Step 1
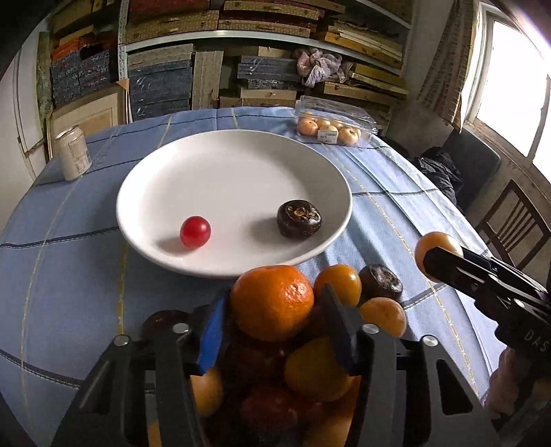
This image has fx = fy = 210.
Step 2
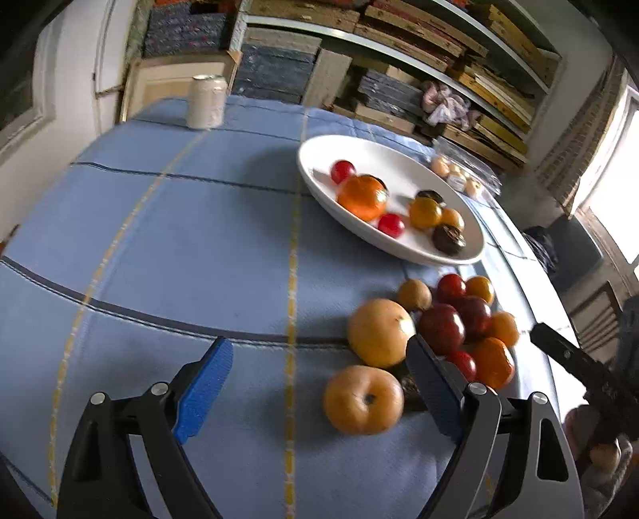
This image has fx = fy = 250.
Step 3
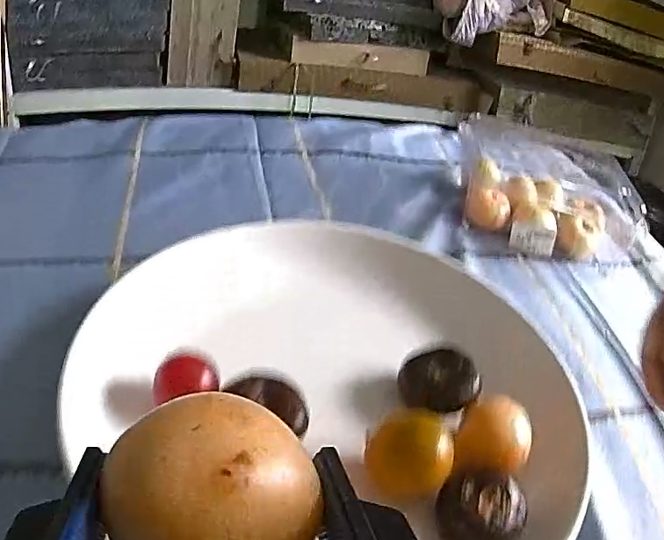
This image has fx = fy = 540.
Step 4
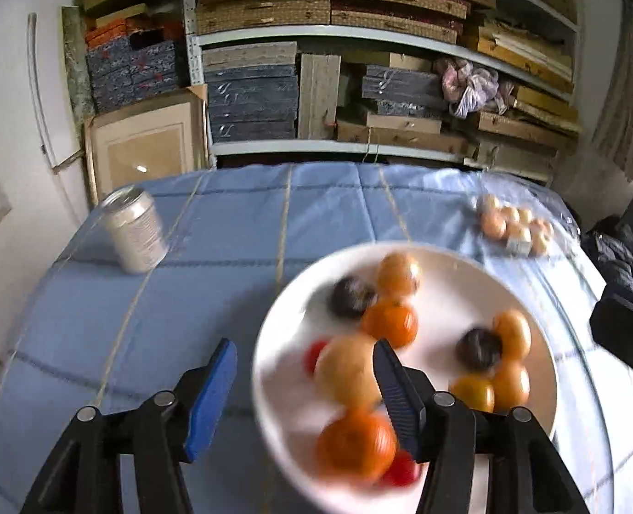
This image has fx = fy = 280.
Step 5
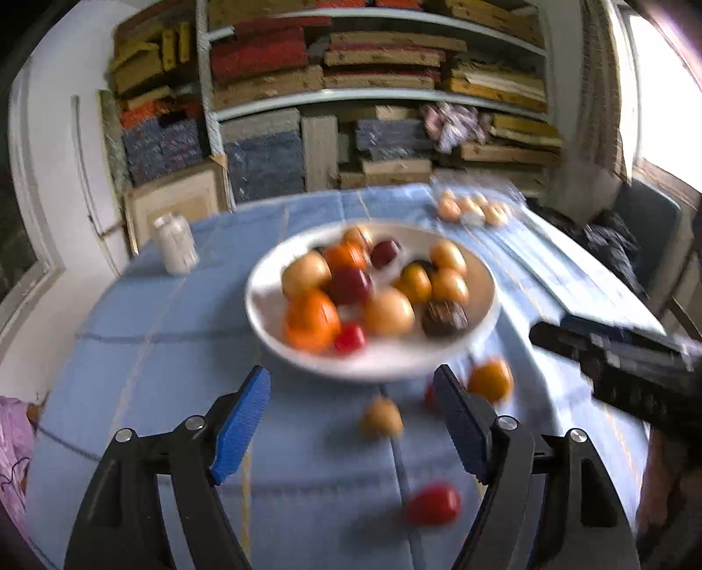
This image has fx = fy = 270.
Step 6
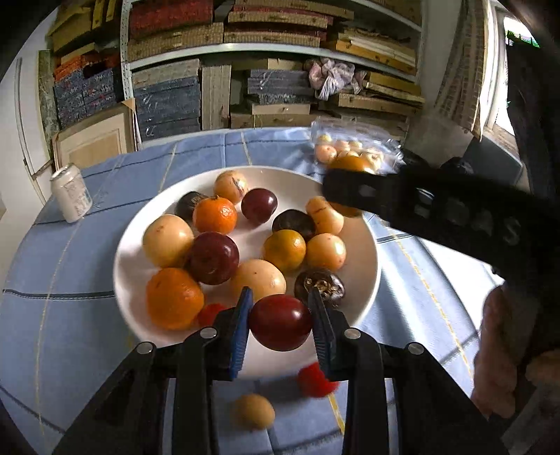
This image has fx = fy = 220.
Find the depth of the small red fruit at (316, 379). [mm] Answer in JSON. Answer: {"value_mm": 117}
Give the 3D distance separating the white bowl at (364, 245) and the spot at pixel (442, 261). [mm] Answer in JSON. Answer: {"value_mm": 139}
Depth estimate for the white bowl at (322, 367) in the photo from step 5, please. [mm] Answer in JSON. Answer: {"value_mm": 181}
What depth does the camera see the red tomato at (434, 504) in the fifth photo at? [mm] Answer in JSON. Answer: {"value_mm": 111}
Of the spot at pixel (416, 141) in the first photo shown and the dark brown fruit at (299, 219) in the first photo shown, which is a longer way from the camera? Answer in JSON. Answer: {"value": "spot at pixel (416, 141) in the first photo shown"}
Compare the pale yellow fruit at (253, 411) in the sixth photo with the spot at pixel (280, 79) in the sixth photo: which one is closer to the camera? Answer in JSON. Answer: {"value": "pale yellow fruit at (253, 411) in the sixth photo"}
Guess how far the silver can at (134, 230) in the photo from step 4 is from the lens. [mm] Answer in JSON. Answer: {"value_mm": 252}
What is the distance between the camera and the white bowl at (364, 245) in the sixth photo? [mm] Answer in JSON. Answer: {"value_mm": 200}
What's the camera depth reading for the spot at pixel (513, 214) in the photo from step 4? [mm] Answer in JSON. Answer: {"value_mm": 352}
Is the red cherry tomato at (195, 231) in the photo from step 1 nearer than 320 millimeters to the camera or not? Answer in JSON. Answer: {"value": true}
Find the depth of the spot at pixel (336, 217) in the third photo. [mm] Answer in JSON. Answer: {"value_mm": 427}
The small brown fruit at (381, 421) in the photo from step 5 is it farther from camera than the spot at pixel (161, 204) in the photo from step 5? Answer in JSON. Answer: {"value": false}
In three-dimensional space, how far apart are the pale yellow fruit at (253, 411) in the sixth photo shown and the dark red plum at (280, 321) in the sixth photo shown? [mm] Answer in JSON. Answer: {"value_mm": 72}
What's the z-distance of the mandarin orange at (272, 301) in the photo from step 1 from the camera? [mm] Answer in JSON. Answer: {"value_mm": 96}
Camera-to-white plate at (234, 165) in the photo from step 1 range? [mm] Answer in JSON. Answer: {"value_mm": 277}
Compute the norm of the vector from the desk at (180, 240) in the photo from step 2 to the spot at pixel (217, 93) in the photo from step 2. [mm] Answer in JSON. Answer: {"value_mm": 263}
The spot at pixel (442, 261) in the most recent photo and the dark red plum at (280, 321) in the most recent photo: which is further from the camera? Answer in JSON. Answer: {"value": "spot at pixel (442, 261) in the most recent photo"}
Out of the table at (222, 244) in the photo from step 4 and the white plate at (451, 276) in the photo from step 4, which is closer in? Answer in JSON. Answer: {"value": "white plate"}
